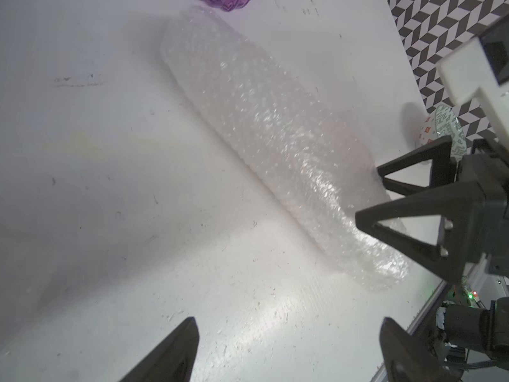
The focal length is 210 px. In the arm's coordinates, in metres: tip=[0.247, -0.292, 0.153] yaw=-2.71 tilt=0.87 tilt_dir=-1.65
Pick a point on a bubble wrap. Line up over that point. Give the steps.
Bubble wrap: pixel (302, 150)
Spot straight below the gripper: (199, 285)
Offset right in the picture: about 0.068 m
Offset up in the picture: about 0.115 m
Picture right, in the arm's axes = (cos(yaw), sin(yaw)) = (cos(-2.71), sin(-2.71)) = (-0.908, -0.418)
Picture up, in the arm's axes = (-sin(yaw), cos(yaw)) = (0.418, -0.908)
Move = offset right * picture right + offset up * picture up = 0.068 * (-0.908, -0.418) + 0.115 * (0.418, -0.908) = (-0.014, -0.133) m
Target = tip + move = (0.247, -0.292) + (-0.014, -0.133) = (0.233, -0.425) m
Length of the move = sqrt((-0.014)^2 + (-0.133)^2) = 0.134 m
Lined up before moving (within 0.02 m)? 0.134 >= 0.02, so no
